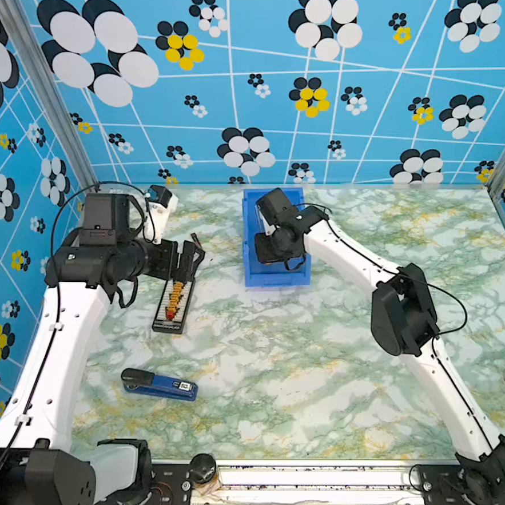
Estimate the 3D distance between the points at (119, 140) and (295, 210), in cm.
58.5
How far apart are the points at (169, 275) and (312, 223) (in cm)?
27.3
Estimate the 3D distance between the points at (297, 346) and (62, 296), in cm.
56.2
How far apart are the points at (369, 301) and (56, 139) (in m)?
0.885
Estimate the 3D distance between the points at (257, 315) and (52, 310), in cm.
55.4
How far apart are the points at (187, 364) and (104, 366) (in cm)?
17.5
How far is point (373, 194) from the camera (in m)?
1.209
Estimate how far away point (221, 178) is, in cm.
124.8
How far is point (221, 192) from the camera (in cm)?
121.8
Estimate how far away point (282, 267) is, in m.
0.907
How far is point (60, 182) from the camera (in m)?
1.115
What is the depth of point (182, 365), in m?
0.899
